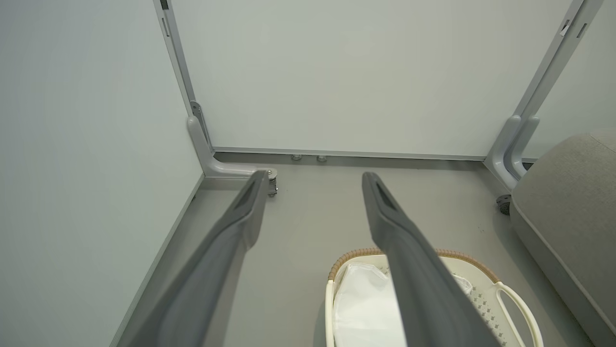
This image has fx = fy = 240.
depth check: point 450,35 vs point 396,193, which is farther point 396,193
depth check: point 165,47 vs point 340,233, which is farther point 340,233
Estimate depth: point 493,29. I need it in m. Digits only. 0.550
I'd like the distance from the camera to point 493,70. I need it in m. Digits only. 0.612
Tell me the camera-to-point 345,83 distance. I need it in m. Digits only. 0.639
